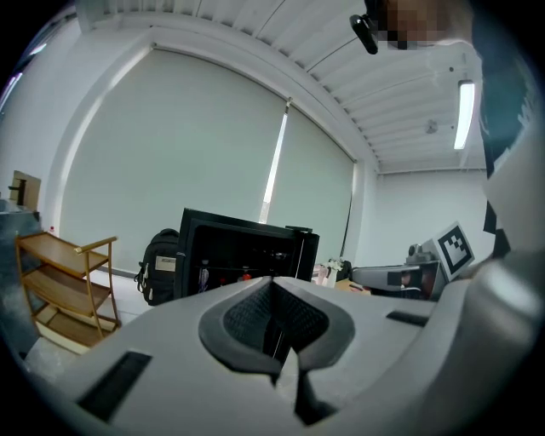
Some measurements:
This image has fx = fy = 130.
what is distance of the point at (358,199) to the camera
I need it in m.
2.209 metres.
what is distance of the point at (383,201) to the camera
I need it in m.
2.596 metres.
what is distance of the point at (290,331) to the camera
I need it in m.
0.077 metres.
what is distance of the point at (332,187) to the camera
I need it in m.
1.874 metres.
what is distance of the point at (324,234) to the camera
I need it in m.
1.819 metres.
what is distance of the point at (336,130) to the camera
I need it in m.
1.734 metres.
